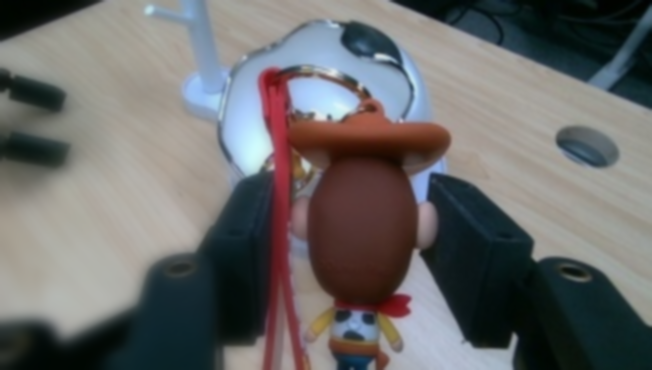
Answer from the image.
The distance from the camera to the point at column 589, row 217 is 289 mm.
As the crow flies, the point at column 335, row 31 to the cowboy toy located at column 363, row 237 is 194 mm.
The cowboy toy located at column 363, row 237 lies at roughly 87 mm from the camera.
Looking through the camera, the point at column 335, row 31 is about 248 mm away.
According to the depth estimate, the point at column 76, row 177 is 315 mm from the camera.
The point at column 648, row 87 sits 1371 mm from the camera.
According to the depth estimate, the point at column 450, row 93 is 378 mm from the camera.
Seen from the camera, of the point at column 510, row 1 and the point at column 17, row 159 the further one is the point at column 510, row 1.
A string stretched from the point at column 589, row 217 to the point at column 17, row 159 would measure 434 mm.
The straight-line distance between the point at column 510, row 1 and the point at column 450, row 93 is 1641 mm.
